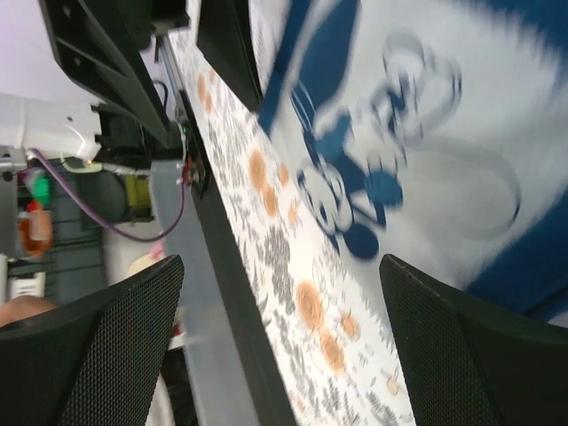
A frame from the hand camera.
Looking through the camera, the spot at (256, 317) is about 0.403 m away.
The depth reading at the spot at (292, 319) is 0.326 m.
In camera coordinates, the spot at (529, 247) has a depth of 0.121 m.
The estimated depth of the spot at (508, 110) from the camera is 0.118 m.
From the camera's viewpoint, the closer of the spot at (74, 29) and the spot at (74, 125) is the spot at (74, 29).
